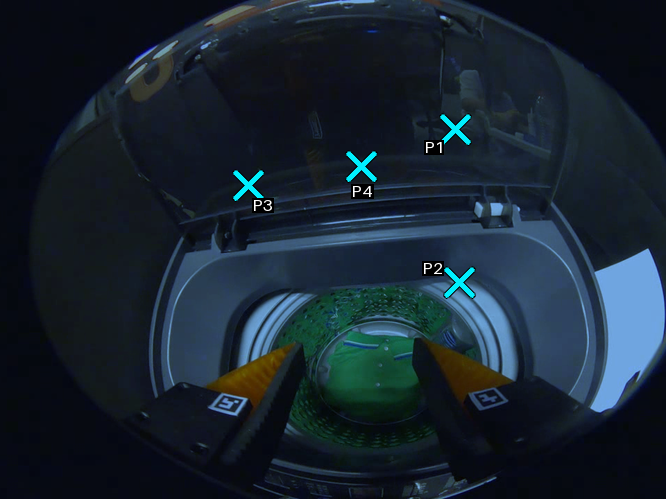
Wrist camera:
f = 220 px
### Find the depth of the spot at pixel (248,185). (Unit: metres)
approx. 0.205 meters

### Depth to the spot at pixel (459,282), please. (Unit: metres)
approx. 0.202 meters

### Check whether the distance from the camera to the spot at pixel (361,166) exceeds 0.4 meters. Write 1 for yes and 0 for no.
0

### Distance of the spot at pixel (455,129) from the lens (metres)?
approx. 0.140 meters

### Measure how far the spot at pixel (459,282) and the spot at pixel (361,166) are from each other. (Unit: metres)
approx. 0.164 meters

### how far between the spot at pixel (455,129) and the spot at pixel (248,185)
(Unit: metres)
approx. 0.202 meters

